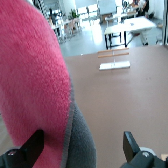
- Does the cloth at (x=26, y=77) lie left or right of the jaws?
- Left.
